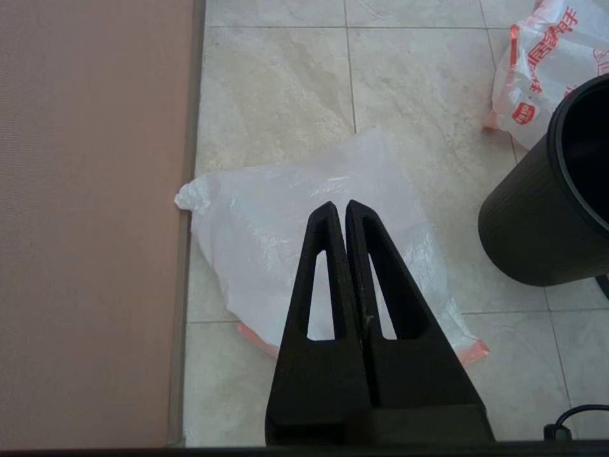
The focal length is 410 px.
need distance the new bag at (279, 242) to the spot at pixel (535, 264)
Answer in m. Approximately 0.391 m.
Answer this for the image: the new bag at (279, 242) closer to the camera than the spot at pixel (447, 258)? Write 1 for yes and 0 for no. 1
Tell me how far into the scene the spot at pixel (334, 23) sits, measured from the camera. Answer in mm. It's about 909 mm away.
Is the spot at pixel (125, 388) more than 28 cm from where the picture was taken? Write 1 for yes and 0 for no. 1
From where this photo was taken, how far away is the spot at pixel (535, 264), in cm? Around 62.6 cm.
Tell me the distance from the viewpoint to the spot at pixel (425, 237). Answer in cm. Close to 66.0 cm.
